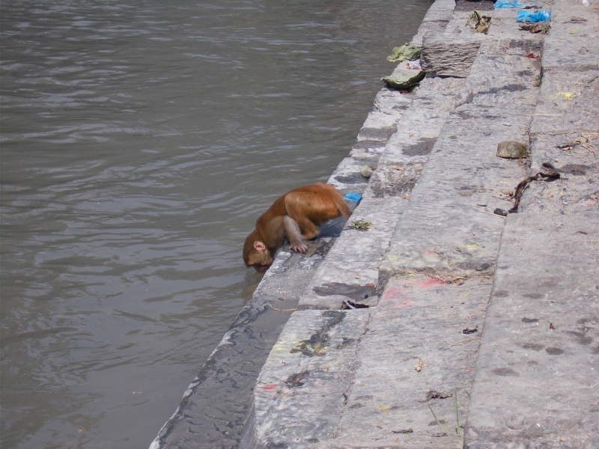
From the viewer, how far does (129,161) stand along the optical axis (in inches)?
606

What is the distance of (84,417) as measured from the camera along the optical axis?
24.9 feet

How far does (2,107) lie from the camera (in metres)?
18.5

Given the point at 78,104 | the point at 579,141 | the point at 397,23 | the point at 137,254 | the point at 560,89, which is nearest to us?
the point at 579,141

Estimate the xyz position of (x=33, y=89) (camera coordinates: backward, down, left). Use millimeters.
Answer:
(-20062, -2092, 4120)

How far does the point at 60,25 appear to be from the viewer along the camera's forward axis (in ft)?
93.5

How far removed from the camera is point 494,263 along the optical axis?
5.21 meters

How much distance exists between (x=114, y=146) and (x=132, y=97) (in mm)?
3478

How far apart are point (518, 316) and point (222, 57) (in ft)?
66.6

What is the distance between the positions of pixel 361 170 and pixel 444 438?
7753 mm

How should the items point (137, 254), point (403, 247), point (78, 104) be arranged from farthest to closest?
point (78, 104) → point (137, 254) → point (403, 247)

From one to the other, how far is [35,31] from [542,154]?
22217 mm

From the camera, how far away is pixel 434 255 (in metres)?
5.36

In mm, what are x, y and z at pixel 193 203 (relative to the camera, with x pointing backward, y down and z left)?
(-13430, -221, 1098)

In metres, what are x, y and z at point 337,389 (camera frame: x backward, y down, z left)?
(-4.76, 0.61, -0.14)

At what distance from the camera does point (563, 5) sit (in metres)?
13.5

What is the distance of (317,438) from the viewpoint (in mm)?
4230

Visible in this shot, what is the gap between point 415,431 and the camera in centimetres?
364

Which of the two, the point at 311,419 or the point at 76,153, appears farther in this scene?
the point at 76,153

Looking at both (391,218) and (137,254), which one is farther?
(137,254)

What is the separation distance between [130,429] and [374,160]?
5.06 metres

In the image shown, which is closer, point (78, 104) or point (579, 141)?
point (579, 141)

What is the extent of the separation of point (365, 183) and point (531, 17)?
11.2 feet
